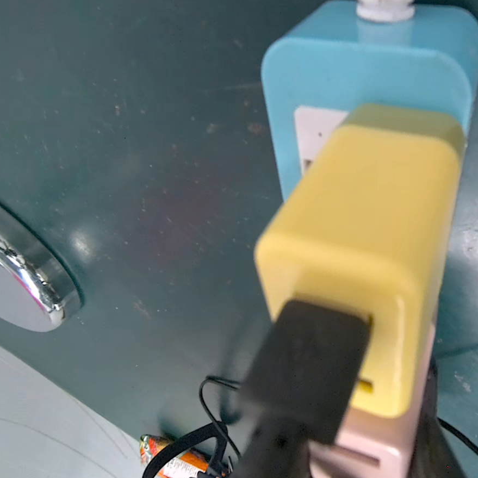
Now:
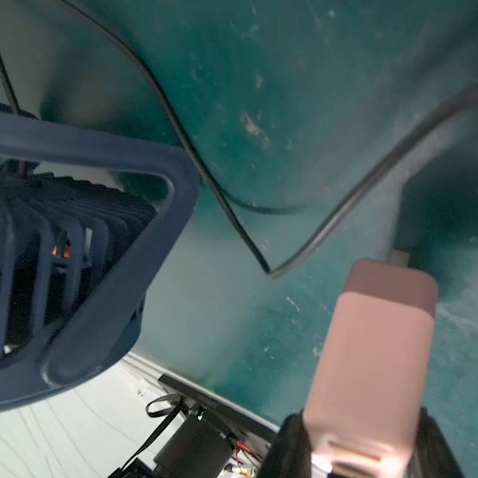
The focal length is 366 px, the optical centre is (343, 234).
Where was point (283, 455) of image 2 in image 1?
on the gripper
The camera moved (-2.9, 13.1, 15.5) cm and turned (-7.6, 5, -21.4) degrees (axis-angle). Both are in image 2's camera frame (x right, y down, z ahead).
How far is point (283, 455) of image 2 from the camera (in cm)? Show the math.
In image 1: it moves with the camera, so can't triangulate
Estimated depth: about 8.1 cm
